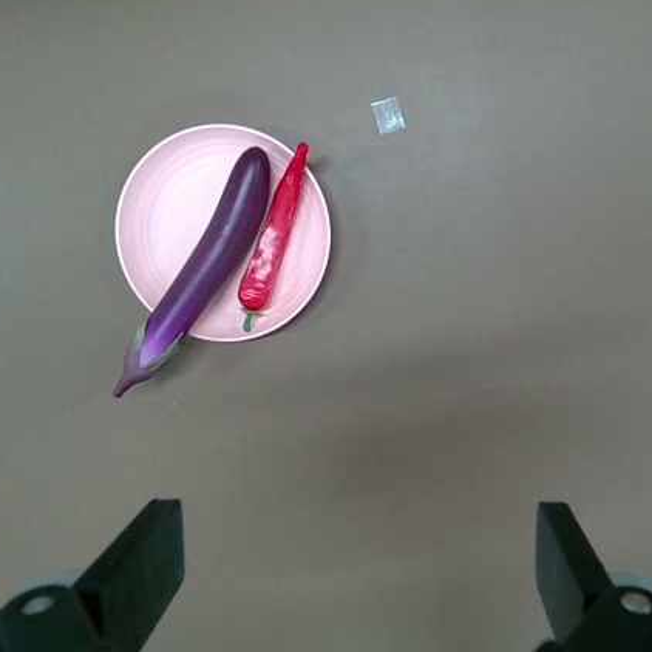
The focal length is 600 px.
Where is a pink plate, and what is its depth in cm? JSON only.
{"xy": [156, 204], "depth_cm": 55.9}
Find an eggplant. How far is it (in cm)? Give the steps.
Pixel: (204, 266)
Edge pixels: (142, 380), (268, 161)
Apparent size = sqrt((268 - 142)^2 + (380 - 161)^2) = 253 px
Physical size: about 22.4 cm
Depth = focal length * physical size / apparent size = 600 * 22.4 / 253 = 53.1 cm
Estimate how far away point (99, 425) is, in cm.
59.1
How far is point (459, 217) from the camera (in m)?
0.56
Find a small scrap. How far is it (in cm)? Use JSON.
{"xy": [387, 115], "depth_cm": 55.6}
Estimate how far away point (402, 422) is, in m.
0.58
